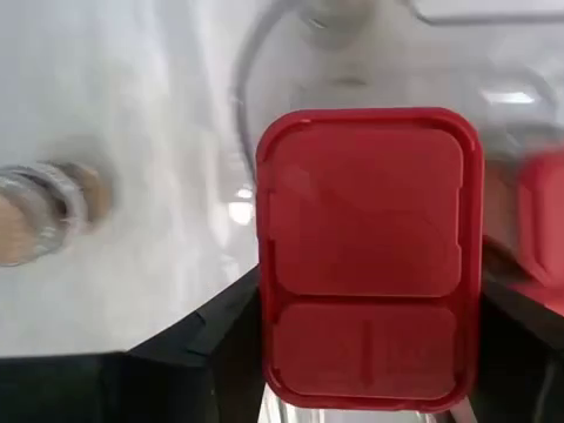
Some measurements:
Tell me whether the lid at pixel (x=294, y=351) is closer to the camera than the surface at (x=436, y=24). yep
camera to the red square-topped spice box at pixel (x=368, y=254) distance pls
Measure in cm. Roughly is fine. 8 cm
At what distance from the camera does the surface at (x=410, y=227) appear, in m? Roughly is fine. 0.08 m
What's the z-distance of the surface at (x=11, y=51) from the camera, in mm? 198 mm
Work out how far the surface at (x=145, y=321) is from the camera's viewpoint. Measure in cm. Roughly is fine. 23 cm
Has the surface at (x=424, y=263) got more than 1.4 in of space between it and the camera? yep
